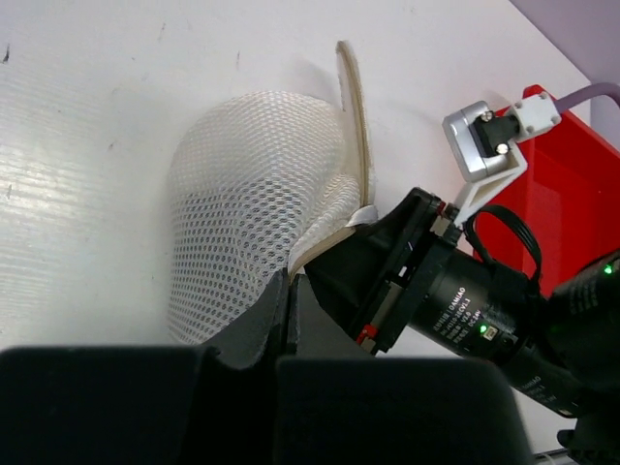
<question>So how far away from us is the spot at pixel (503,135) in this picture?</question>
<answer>approx. 19.7 centimetres</answer>
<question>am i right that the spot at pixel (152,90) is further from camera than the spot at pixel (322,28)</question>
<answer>no</answer>
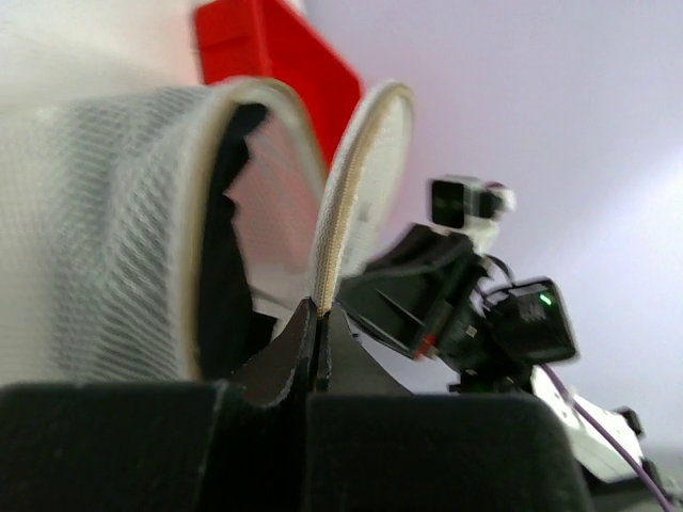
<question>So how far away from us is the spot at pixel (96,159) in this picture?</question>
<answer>approx. 14.5 centimetres</answer>
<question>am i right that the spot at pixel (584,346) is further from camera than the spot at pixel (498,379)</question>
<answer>yes</answer>
